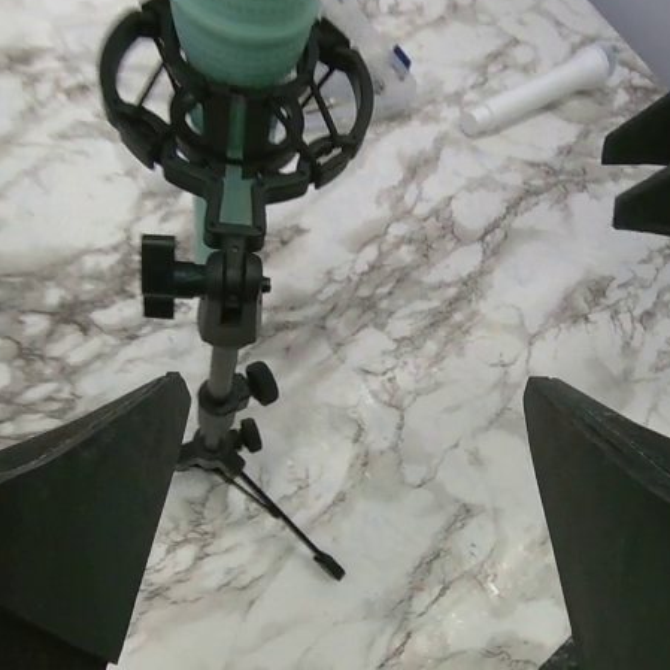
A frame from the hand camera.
Is the marble at [461, 267] inside the sphere of radius 0.91 m centered on the gripper fingertips? True or false? True.
To land on the shock mount at [229, 285], should the green microphone at [246, 9] move up or down on screen? Down.
In camera depth, does carrying the marble at [461, 267] to the green microphone at [246, 9] take it farther from the lens or closer to the lens? Closer.
Which lateral side of the green microphone at [246, 9], as seen in the photo, are the fingertips on? Right.
The shock mount at [229, 285] is the goal; which way does the marble at [461, 267] move relative to the camera: farther or closer? Closer.
in this photo, which way does the marble at [461, 267] have to slide to end up at the shock mount at [229, 285]: right or left? Left.
